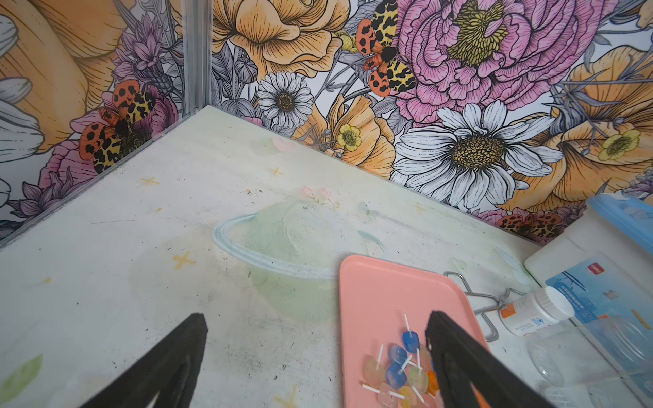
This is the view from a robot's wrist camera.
Give me the side offset to the pink tray at (375, 281), measured from the fingertips. Answer in cm. -> 8.3 cm right
Give the straight-line distance between the lid at (549, 298) and the tool tip. Answer in cm. -> 41.1 cm
Tell me whether the jaws would still fall short of the pink tray at (375, 281) once pushed 10 cm along their axis. Write 1 for yes and 0 for no. -> 1
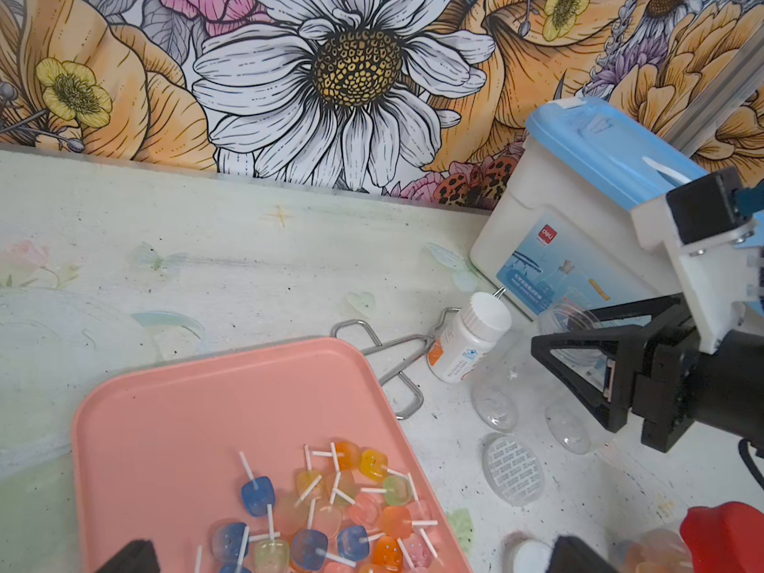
Give me the side offset to the small white bottle at (469, 336), measured from the fingertips. Answer in cm. -> 9.8 cm right
Give the straight-line distance between the red lid at (747, 561) and the tool tip. Answer in cm. -> 30.8 cm
Tell me whether the jaws would still fall short of the pink tray at (163, 427) once pushed 34 cm along their axis. Write 1 for yes and 0 for no. -> 0
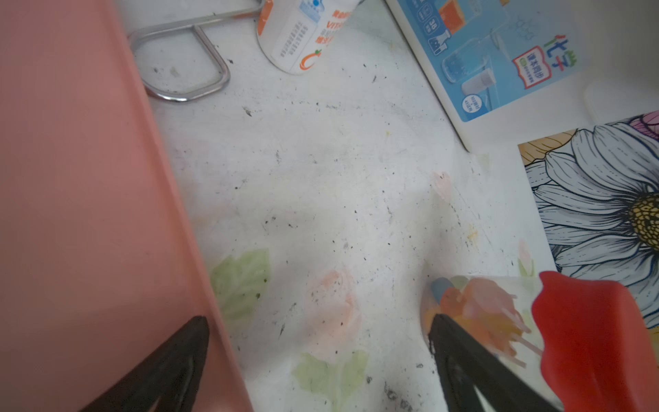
Give me the side offset to the bare pink tray at (106, 284), measured from the fingertips. Answer in cm. -> 8.5 cm left
